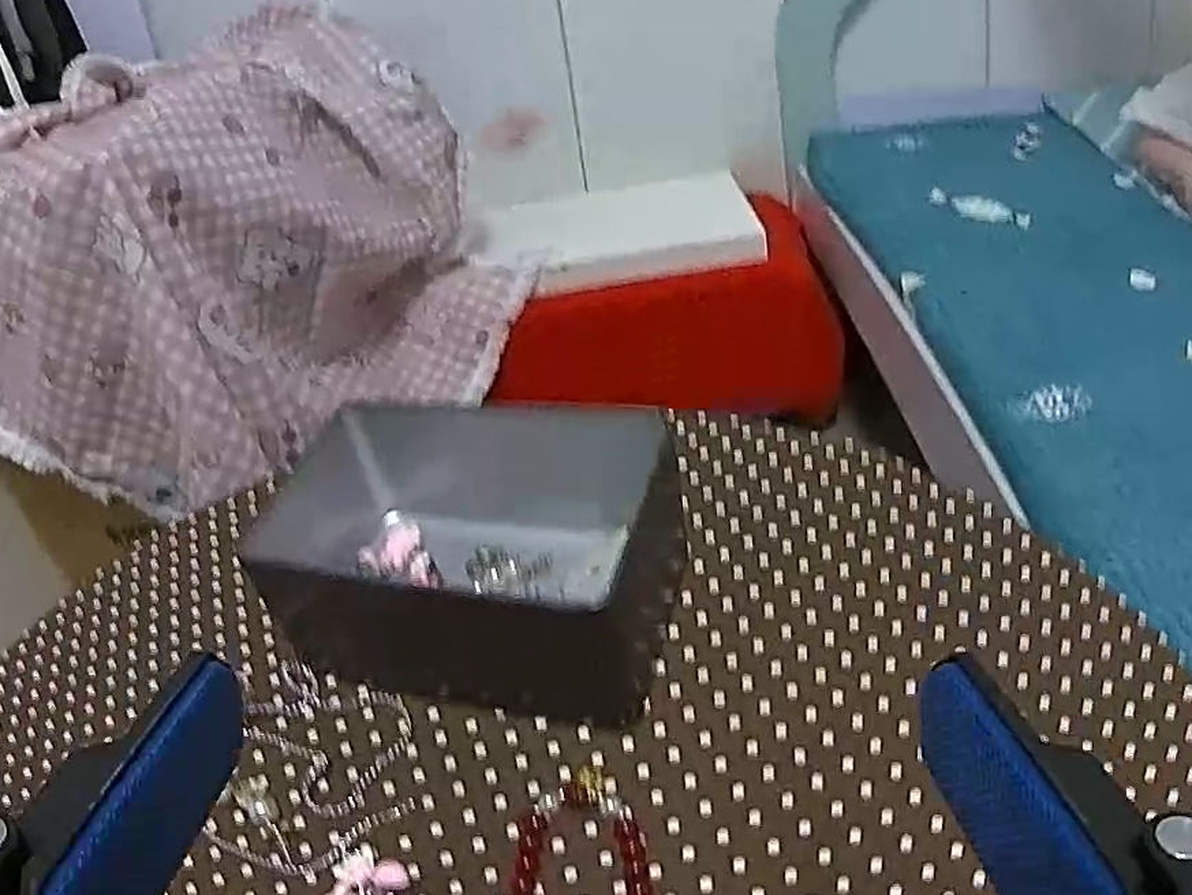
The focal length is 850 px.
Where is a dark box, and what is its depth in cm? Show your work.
Position in the image: (568, 487)
Endpoints: (439, 696), (487, 409)
Size in pixels = √((487 − 439)² + (696 − 409)²) = 291 px
Actual size ≈ 11.3 cm
Distance = focal length × actual size / size in pixels = 850 × 11.3 / 291 = 33.0 cm
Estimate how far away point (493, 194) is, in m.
1.548
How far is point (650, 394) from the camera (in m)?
1.391
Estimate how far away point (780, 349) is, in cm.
134.8
